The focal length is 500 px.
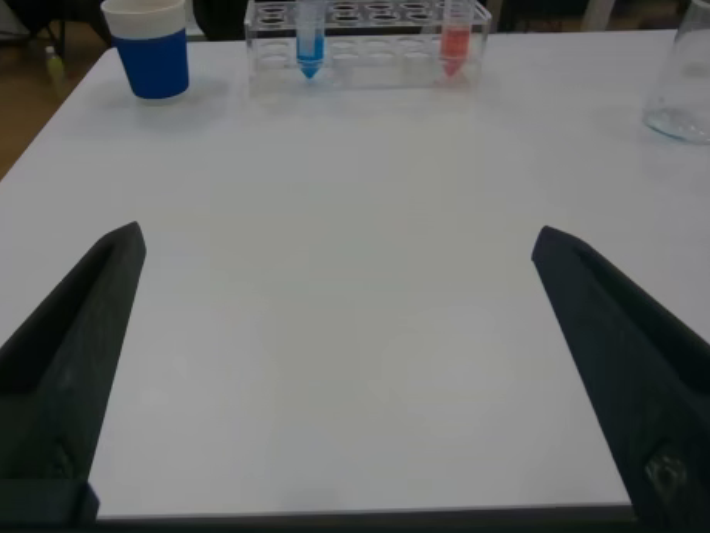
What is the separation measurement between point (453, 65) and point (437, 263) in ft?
0.923

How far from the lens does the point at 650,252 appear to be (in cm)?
35.3

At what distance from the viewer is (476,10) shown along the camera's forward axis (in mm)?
495

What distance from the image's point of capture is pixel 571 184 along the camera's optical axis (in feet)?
1.341

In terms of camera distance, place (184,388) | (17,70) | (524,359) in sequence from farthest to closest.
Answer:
1. (17,70)
2. (524,359)
3. (184,388)

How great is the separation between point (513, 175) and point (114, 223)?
1.023ft

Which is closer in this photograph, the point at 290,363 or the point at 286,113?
the point at 290,363

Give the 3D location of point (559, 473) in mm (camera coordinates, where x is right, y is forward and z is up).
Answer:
(91, 235, -93)

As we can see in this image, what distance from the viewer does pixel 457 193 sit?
1.292 ft

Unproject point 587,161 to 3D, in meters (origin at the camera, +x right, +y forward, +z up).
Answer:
(0.191, 0.435, 0.087)

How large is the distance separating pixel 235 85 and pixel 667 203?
16.08 inches

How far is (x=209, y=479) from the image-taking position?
22.1cm

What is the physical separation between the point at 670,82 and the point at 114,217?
0.468 meters

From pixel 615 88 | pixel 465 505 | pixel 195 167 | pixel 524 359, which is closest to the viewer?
pixel 465 505

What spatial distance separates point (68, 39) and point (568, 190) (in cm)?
317.8

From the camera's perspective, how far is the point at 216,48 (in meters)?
0.599

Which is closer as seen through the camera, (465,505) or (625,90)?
(465,505)

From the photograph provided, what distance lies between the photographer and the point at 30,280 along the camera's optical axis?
11.93 inches

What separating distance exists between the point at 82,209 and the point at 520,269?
12.48 inches

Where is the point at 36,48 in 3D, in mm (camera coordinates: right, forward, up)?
(-1745, 2528, 1196)

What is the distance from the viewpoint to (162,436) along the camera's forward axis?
23.4 centimetres

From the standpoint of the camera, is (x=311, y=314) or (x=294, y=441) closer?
(x=294, y=441)

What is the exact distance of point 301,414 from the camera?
9.76 inches
